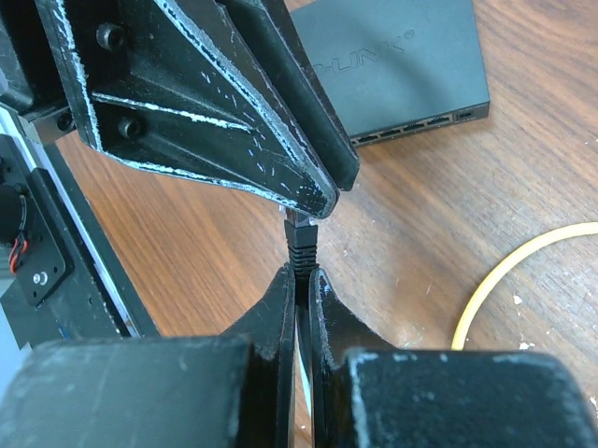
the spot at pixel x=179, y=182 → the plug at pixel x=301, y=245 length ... 21 centimetres.
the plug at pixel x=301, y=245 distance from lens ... 14 centimetres.
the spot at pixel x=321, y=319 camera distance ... 9 centimetres.
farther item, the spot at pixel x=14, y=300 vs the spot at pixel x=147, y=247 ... The spot at pixel x=14, y=300.
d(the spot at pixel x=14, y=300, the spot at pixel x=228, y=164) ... 41 centimetres.
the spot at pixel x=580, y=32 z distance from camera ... 20 centimetres.
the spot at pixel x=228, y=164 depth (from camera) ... 12 centimetres.
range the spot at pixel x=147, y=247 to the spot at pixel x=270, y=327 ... 27 centimetres.
